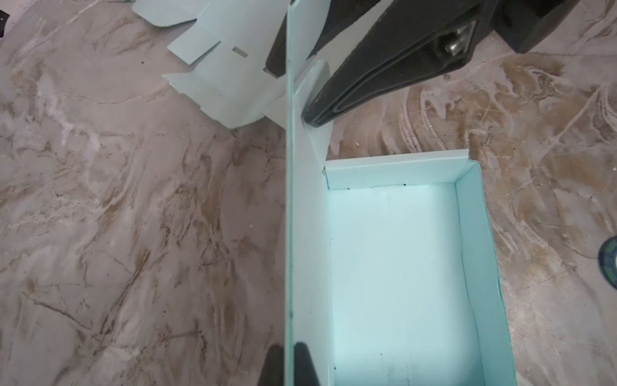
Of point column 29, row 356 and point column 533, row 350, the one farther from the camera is point column 29, row 356.
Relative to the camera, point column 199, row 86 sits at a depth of 301 mm.
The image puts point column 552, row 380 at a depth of 211 mm.
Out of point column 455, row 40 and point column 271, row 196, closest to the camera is point column 455, row 40.
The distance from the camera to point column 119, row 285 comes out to 266 mm.
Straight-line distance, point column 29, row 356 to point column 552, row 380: 420 mm.
